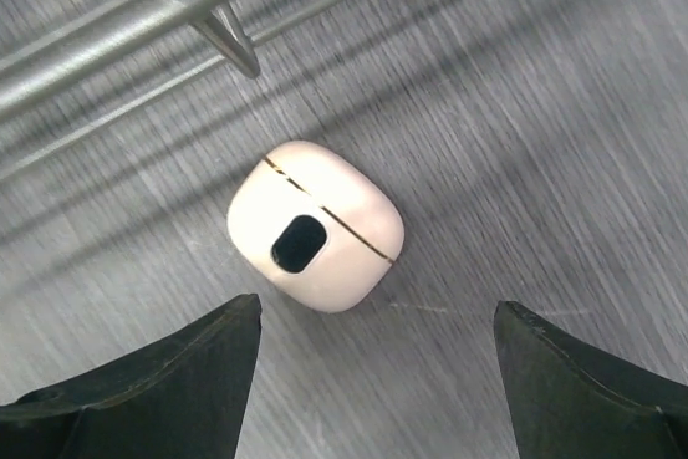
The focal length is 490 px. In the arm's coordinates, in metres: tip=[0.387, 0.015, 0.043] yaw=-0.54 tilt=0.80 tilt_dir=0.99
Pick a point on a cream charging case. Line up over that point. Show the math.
Cream charging case: at (311, 222)
Spot straight below the gripper: (372, 298)
Offset right in the picture ≈ -0.020 m
Offset up in the picture ≈ 0.027 m
Picture right, in the arm's axes = (cos(yaw), sin(yaw)) = (cos(-0.54), sin(-0.54)) = (0.858, -0.514)
Picture up, in the arm's axes = (-sin(yaw), cos(yaw)) = (0.514, 0.858)
Move = offset right × picture right + offset up × picture up = -0.020 × (0.858, -0.514) + 0.027 × (0.514, 0.858) = (-0.003, 0.033) m
Goal = tip + move = (0.387, 0.015) + (-0.003, 0.033) = (0.384, 0.048) m
Length of the move = √((-0.003)² + 0.033²) = 0.033 m
Lined up before moving (within 0.02 m)? 0.033 ≥ 0.02, so no
